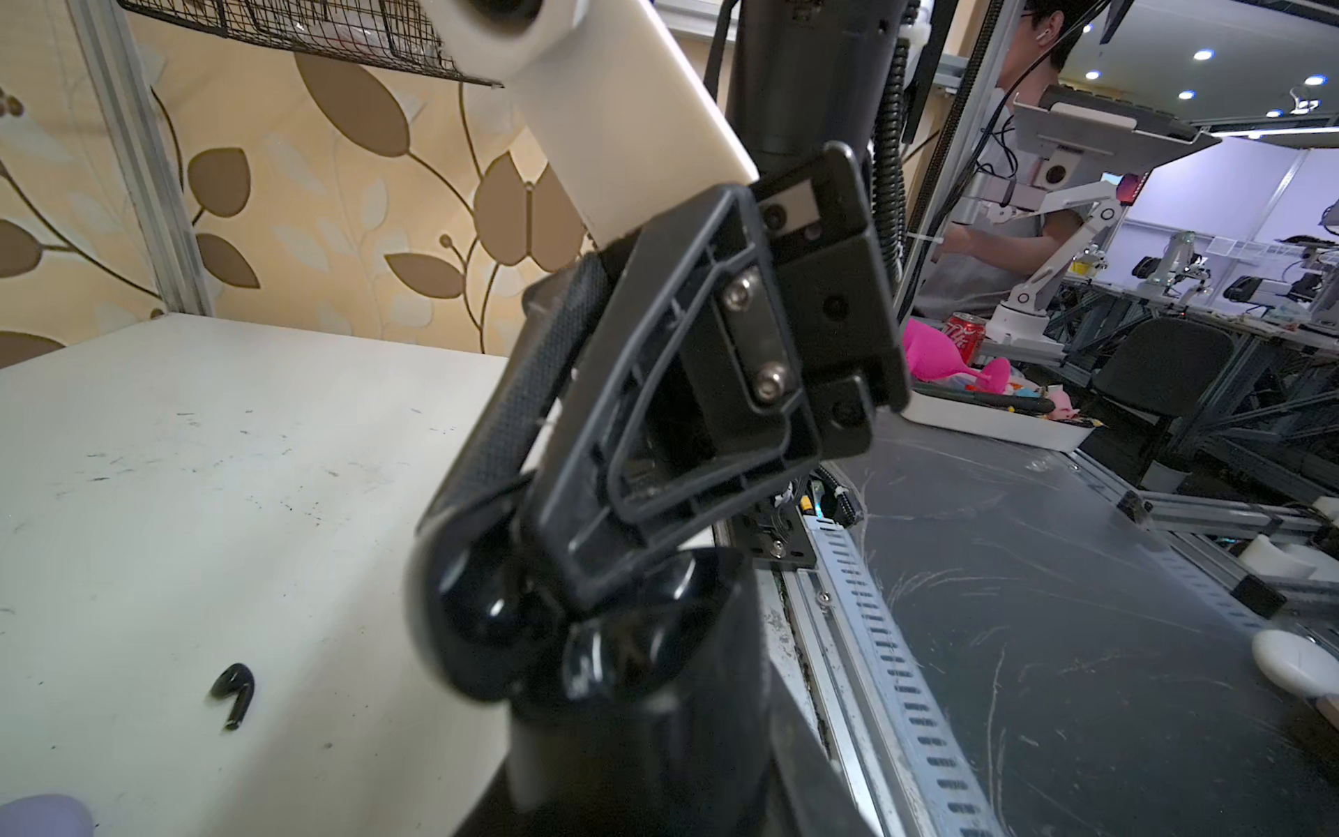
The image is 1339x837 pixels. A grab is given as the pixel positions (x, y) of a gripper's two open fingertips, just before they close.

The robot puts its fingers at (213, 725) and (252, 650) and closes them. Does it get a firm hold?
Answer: Yes

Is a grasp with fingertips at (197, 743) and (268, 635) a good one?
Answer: Yes

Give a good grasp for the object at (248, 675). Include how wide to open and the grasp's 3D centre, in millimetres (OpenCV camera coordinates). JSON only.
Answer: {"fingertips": [[212, 716], [255, 655]], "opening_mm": 33, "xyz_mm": [-234, 134, 251]}

